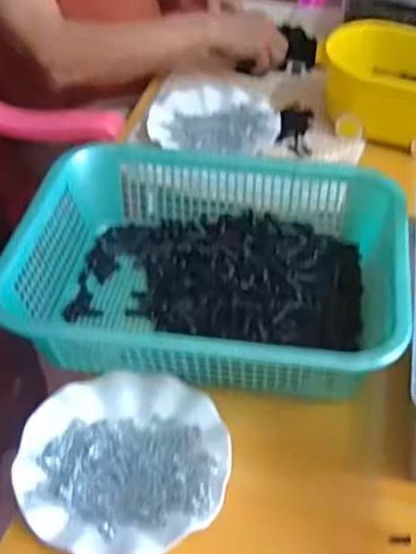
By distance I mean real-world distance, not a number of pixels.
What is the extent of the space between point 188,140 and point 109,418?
456 millimetres

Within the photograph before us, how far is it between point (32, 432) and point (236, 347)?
0.199m

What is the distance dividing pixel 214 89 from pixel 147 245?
34.3 centimetres

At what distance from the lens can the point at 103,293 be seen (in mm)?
732

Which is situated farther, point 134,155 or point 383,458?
point 134,155

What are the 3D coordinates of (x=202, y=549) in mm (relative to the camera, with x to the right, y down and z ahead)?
(-5, 232, 526)

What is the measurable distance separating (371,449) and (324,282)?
19.4 centimetres

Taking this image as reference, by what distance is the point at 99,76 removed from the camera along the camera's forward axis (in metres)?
1.028

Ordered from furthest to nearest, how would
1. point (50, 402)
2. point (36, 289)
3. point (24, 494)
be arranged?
point (36, 289), point (50, 402), point (24, 494)

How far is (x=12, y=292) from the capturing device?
62.6cm

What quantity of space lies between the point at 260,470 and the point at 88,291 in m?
0.285

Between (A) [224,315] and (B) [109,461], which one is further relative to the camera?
(A) [224,315]

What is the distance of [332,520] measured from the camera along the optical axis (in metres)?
0.534

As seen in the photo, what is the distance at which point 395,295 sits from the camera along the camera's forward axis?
0.594 m

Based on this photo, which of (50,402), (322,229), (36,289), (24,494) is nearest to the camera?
(24,494)

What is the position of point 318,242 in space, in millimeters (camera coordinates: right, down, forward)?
(130, -40, 758)

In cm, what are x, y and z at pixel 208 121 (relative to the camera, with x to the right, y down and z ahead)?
(0.3, -21.9, 95.8)

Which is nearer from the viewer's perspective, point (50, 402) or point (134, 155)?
point (50, 402)

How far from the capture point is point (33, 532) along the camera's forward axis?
1.664 feet

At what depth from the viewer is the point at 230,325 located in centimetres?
66.4

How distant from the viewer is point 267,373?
58.8 cm

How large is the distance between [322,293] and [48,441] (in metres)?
0.320

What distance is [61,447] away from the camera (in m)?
0.571
